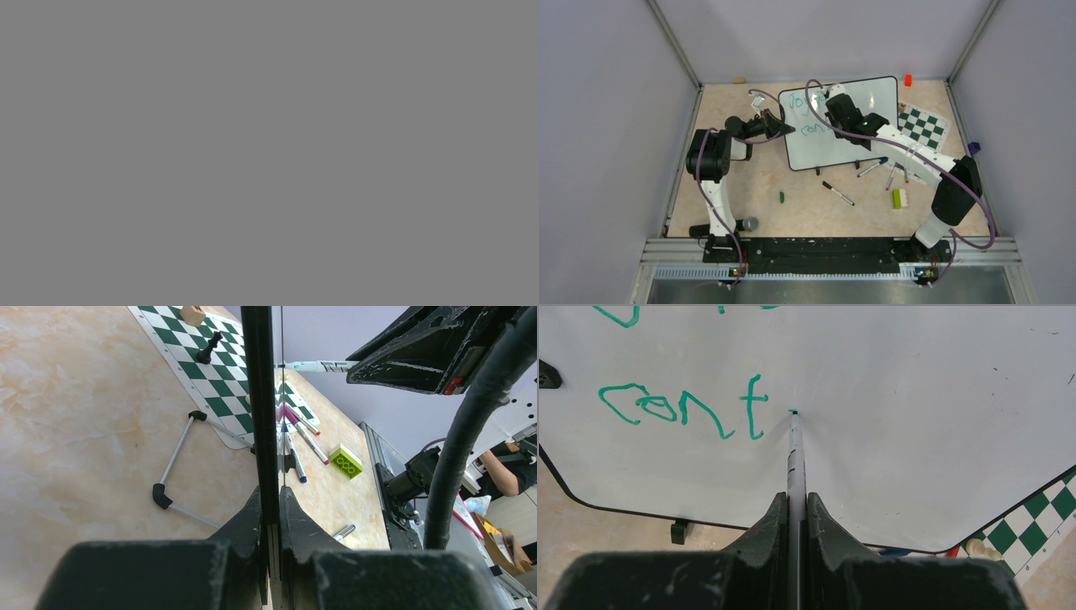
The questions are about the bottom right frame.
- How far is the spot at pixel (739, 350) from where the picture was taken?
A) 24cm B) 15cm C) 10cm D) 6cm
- B
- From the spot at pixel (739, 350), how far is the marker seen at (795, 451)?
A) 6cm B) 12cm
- A
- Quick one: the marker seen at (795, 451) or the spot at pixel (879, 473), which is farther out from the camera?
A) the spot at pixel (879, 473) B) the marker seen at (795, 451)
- A
